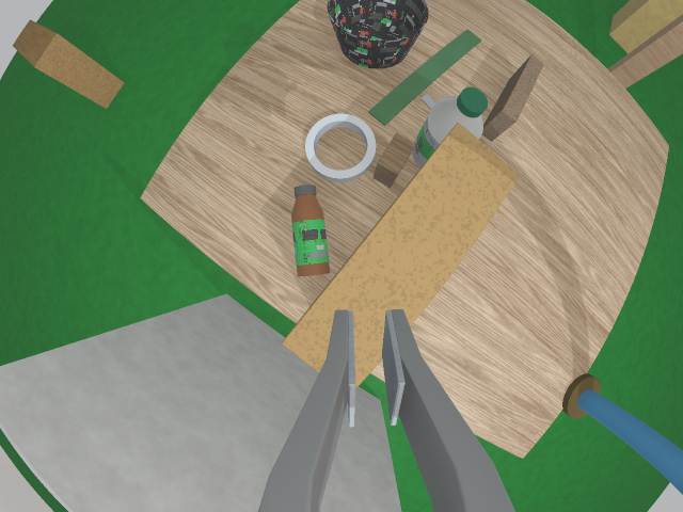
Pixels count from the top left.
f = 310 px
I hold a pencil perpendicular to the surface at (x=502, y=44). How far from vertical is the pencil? 0°
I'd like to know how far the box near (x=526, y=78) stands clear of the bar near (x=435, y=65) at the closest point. 0.09 m
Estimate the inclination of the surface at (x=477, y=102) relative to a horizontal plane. 0°
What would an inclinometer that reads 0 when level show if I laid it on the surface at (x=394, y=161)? 0°
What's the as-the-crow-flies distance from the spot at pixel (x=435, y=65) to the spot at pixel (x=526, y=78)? 0.15 m
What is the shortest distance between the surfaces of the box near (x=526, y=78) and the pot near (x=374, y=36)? 0.15 m
